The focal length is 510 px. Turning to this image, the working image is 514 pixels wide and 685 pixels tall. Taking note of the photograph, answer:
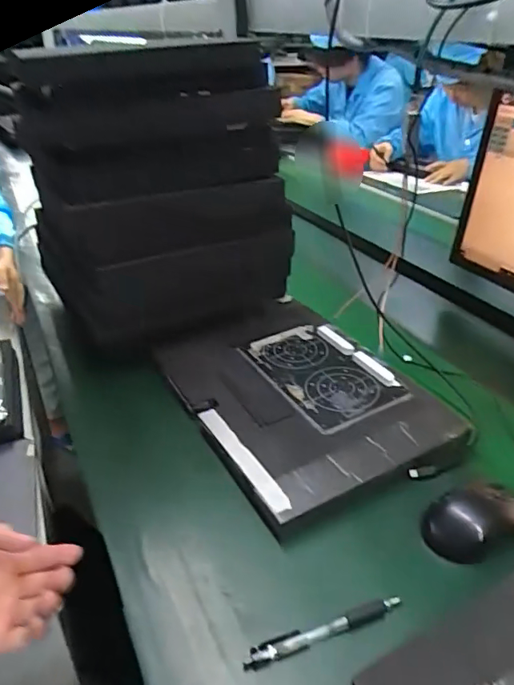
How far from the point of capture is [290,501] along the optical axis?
49.2 cm

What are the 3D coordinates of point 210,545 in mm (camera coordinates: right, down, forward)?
(-46, 198, 496)

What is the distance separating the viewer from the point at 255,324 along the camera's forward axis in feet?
2.425

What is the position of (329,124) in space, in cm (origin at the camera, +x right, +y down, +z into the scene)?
(21.1, -63.5, 148.1)

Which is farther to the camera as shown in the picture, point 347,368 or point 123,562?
point 347,368

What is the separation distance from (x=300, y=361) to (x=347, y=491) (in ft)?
0.708

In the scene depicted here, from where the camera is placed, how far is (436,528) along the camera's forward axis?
1.603 ft

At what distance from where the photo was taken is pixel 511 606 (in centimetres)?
40.5

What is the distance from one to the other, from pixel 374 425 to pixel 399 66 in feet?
5.060

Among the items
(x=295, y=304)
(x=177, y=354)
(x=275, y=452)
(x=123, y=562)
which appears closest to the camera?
(x=123, y=562)

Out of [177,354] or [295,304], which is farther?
[295,304]

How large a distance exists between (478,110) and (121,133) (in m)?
1.182

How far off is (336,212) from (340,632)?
3.881ft

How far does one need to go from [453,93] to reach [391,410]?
1.160m

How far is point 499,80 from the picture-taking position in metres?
0.463

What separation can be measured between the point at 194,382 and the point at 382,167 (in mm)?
1224

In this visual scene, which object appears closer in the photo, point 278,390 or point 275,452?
point 275,452

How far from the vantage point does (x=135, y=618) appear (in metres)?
0.430

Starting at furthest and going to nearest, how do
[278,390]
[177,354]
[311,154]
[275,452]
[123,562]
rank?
[311,154] → [177,354] → [278,390] → [275,452] → [123,562]

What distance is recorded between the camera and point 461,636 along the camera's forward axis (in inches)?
15.35

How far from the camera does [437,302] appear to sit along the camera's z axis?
3.006ft

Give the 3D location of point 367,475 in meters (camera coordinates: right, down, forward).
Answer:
(0.113, 0.136, 0.519)

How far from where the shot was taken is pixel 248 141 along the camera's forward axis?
643mm
